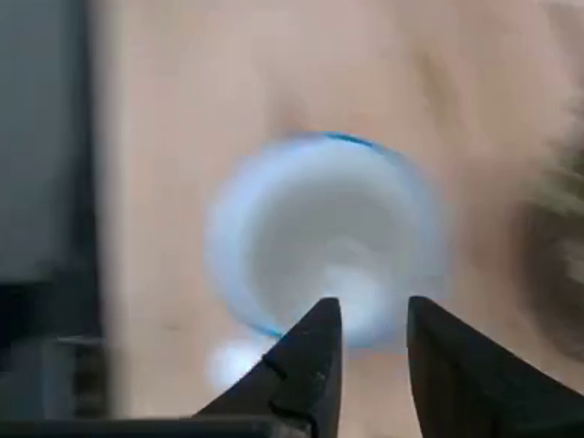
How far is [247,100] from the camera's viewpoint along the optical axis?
0.333m

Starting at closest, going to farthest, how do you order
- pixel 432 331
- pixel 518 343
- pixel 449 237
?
pixel 432 331 < pixel 518 343 < pixel 449 237

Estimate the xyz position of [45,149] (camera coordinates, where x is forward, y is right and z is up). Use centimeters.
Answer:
(33.5, -16.1, 4.5)

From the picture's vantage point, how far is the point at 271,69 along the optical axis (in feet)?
1.113

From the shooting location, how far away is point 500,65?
1.066 feet

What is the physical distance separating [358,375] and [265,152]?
149mm

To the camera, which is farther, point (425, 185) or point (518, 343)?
point (425, 185)

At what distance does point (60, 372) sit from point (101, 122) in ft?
0.566

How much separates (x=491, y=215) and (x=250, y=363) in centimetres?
16.7

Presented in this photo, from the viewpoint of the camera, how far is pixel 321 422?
0.059m

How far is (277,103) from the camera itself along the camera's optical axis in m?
0.330

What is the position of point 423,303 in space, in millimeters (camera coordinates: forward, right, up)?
(99, 28, -18)

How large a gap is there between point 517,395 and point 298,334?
3.6cm

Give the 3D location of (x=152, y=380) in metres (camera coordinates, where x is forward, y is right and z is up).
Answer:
(0.275, -0.077, -0.090)

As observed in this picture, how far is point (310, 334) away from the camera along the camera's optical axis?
83 millimetres

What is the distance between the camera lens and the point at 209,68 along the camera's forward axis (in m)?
0.344

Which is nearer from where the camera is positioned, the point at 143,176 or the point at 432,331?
the point at 432,331

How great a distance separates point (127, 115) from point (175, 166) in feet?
0.174

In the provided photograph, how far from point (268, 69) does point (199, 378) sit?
20.5 centimetres

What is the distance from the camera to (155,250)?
0.302 metres

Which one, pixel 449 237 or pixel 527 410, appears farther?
pixel 449 237

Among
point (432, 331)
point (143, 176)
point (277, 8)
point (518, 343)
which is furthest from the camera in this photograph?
point (277, 8)

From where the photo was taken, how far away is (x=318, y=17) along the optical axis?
1.153 feet
